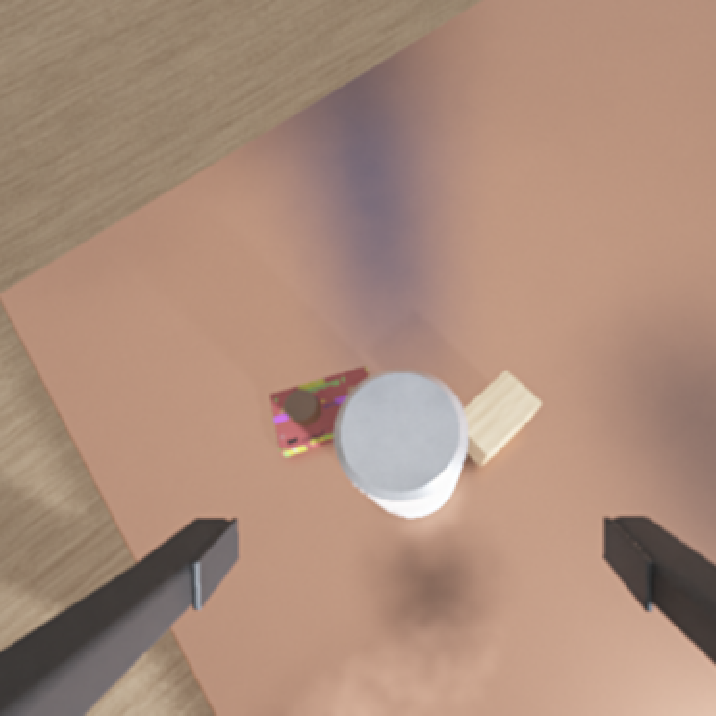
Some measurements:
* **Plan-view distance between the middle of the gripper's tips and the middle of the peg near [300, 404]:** 128 millimetres
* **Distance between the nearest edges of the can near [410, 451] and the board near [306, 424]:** 5 millimetres
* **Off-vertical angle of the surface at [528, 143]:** 90°
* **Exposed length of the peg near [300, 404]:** 16 millimetres
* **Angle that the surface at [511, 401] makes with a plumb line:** 90°
